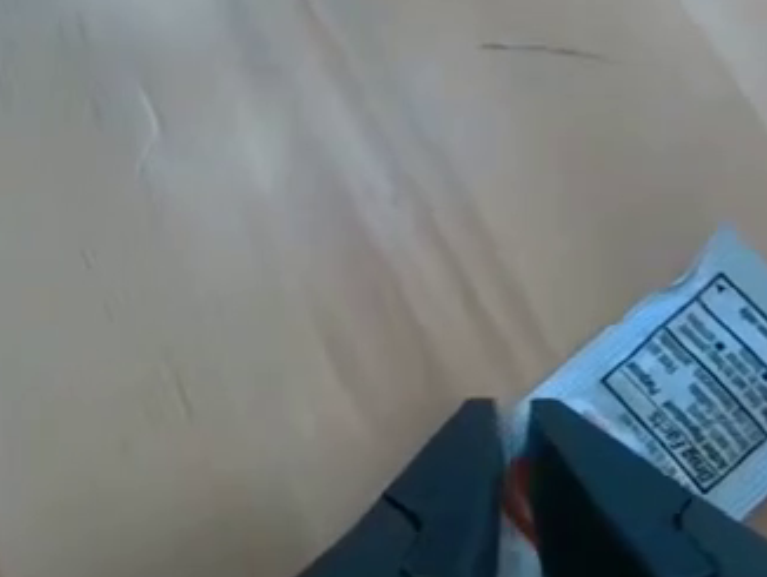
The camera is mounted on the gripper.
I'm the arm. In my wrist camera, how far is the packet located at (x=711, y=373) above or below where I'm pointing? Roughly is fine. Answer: In the tool frame, the up-or-down offset from the tool line to the packet located at (x=711, y=373) is 0.01 m up.
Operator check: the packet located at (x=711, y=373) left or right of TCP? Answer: The packet located at (x=711, y=373) is positioned to the gripper's right.
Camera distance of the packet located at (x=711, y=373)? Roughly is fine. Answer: The camera sees the packet located at (x=711, y=373) at a depth of 0.10 m.
